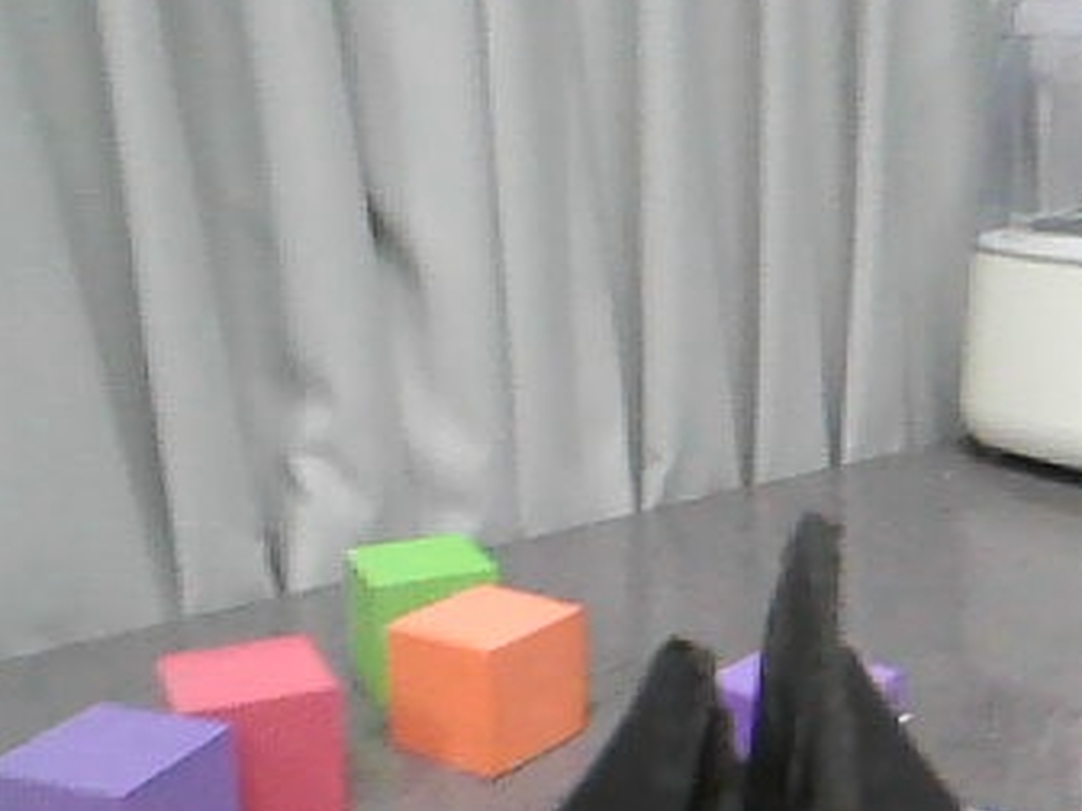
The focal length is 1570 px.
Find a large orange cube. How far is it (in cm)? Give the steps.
Position in the image: (494, 661)
Edge pixels: (391, 680), (587, 680)
Span in the image = 587 − 391 = 196 px
Actual span ≈ 8.7 cm
Depth = focal length × actual span ÷ span in the image = 1570 × 8.7 ÷ 196 = 69.7 cm
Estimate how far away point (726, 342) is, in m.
1.099
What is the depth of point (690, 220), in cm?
103.8
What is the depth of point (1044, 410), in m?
1.138
